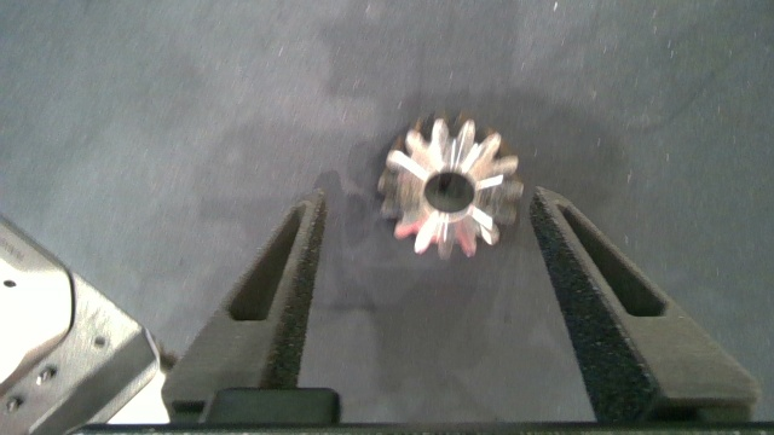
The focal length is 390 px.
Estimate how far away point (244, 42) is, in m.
0.13
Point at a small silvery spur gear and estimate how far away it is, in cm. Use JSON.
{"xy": [439, 204], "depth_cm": 12.2}
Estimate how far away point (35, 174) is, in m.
0.16
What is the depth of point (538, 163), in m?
0.13
